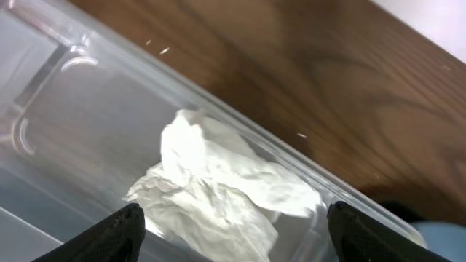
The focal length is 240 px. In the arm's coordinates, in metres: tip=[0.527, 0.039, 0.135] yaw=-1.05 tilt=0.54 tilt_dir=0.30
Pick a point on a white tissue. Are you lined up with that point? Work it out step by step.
White tissue: pixel (199, 193)
Spot straight below the gripper: (216, 178)
Error right in the picture: about -0.014 m
Error up in the picture: about -0.015 m
Picture right, in the arm's axes = (cos(yaw), sin(yaw)) = (cos(-1.05), sin(-1.05)) = (0.498, -0.867)
Picture up, in the arm's axes = (-sin(yaw), cos(yaw)) = (0.867, 0.498)
Move = error right * picture right + error up * picture up = -0.014 * (0.498, -0.867) + (-0.015) * (0.867, 0.498) = (-0.020, 0.005) m
Target = tip + move = (0.527, 0.039) + (-0.020, 0.005) = (0.507, 0.044) m
Distance to move = sqrt((-0.020)^2 + 0.005^2) = 0.021 m
Lined up (within 0.02 m)? 0.021 >= 0.02, so no
